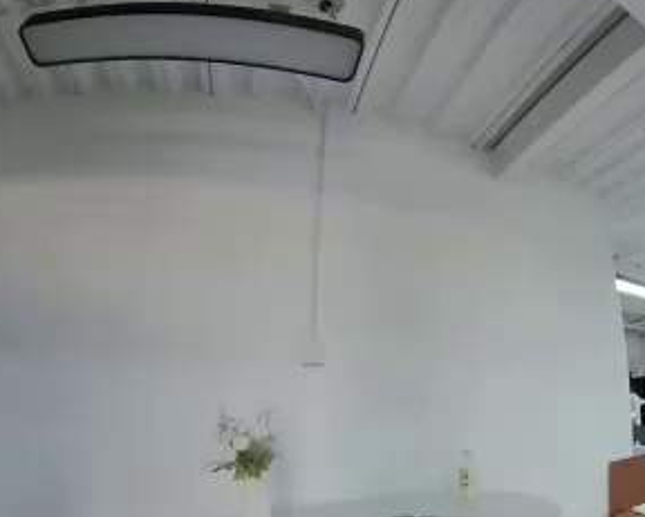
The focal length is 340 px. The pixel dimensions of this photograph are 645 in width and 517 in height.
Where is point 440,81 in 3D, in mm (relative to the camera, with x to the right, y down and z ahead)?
(528, -902, 1610)

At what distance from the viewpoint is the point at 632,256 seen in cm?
270.9

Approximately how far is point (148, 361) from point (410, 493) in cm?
115.5

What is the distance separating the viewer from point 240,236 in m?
1.464

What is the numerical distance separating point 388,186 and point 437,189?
272mm

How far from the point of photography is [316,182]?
1619 mm

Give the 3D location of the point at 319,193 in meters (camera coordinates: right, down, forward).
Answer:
(-0.018, -0.292, 1.595)

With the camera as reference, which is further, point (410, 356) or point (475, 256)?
point (475, 256)

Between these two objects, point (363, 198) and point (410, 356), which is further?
point (363, 198)

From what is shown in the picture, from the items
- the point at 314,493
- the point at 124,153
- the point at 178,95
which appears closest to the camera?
the point at 314,493

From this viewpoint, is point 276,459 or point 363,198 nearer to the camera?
point 276,459

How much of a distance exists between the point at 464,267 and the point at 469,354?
43.7 cm

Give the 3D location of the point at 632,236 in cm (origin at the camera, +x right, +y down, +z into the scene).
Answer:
(282.1, -41.1, 240.9)

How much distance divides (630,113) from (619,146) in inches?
11.70

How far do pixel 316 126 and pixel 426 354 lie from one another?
1.234m

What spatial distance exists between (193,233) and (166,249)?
12.3 cm

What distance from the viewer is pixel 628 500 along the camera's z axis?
1.108m

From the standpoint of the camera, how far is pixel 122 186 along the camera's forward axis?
58.74 inches

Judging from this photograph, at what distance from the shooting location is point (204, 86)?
1.734 metres

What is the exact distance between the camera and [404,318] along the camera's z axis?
4.626ft

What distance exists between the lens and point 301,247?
1.479 meters

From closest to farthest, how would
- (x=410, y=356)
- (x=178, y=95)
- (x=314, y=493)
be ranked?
(x=314, y=493) → (x=410, y=356) → (x=178, y=95)

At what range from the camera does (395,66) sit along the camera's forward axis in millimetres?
1573
